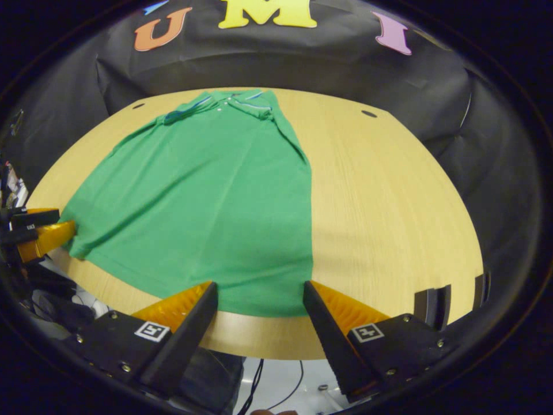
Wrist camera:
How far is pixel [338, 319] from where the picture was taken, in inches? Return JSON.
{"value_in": 3.4}

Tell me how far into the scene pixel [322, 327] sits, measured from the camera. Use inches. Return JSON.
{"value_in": 3.6}

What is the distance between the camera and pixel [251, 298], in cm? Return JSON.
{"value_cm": 13.2}

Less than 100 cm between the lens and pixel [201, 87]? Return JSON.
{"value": true}

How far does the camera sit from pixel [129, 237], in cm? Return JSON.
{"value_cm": 15.0}

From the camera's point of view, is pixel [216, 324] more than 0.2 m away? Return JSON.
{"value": false}

